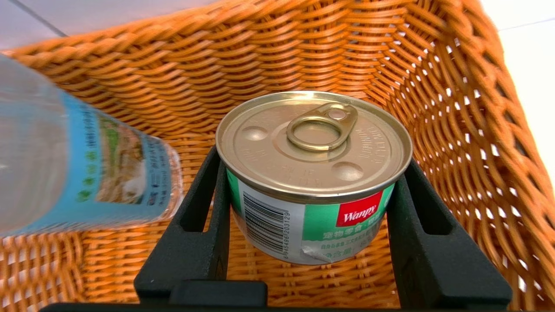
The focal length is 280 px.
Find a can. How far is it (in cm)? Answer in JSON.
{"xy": [313, 173], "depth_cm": 9.0}
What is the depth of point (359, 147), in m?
0.10
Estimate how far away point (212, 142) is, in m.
0.21
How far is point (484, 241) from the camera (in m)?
0.13
